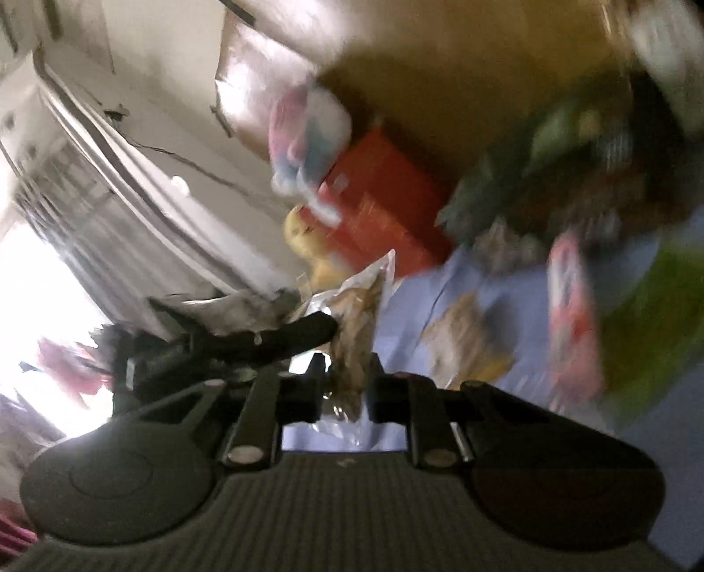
(1) distance camera the surface at [84, 230]
[A] 168 cm
[B] 40 cm
[C] 82 cm
[D] 343 cm
Solution: [A] 168 cm
(2) distance camera the surface at [519, 328]
[A] 21 cm
[B] 52 cm
[C] 33 cm
[D] 14 cm
Solution: [A] 21 cm
(3) distance camera the surface at [201, 507]
[A] 4 cm
[B] 2 cm
Solution: [A] 4 cm
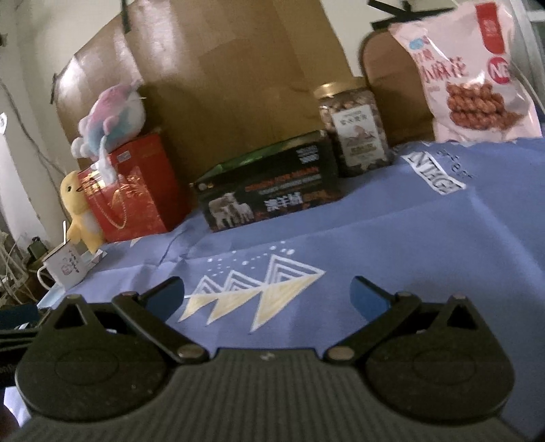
(4) distance camera the surface at [467, 214]
[A] 67 cm
[B] 132 cm
[C] 34 cm
[D] 18 cm
Solution: [D] 18 cm
(5) distance camera the surface at [369, 147]
[A] 69 cm
[B] 19 cm
[C] 36 cm
Solution: [C] 36 cm
(6) distance camera the surface at [293, 368]
[A] 3 cm
[B] 5 cm
Solution: [B] 5 cm
